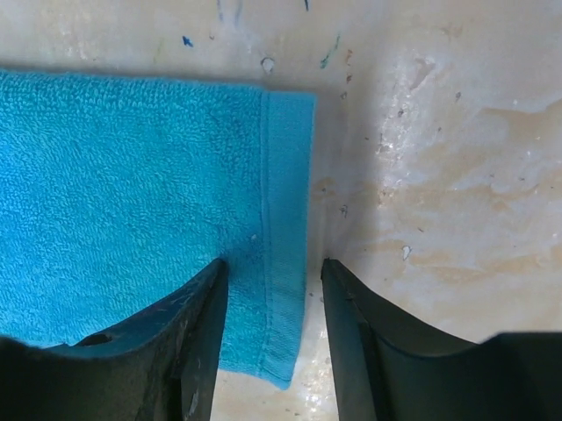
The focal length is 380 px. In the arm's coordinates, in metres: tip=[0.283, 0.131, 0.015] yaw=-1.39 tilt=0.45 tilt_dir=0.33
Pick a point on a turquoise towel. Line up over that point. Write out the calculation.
Turquoise towel: at (98, 180)
Going straight down, the gripper lands at: (276, 265)
Error right in the image: about -0.063 m
Error up in the image: about 0.035 m
Image right, in the arm's axes = (cos(yaw), sin(yaw)) = (cos(-1.39), sin(-1.39)) = (0.180, -0.984)
Image up, in the arm's axes = (-sin(yaw), cos(yaw)) = (0.984, 0.180)
Move = error right * image right + error up * image up = -0.063 * (0.180, -0.984) + 0.035 * (0.984, 0.180) = (0.023, 0.068) m
New position = tip + move = (0.283, 0.131) + (0.023, 0.068) = (0.306, 0.199) m
Length of the move = sqrt(0.023^2 + 0.068^2) = 0.072 m
Lined up to begin with (within 0.02 m)? 0.072 >= 0.02, so no
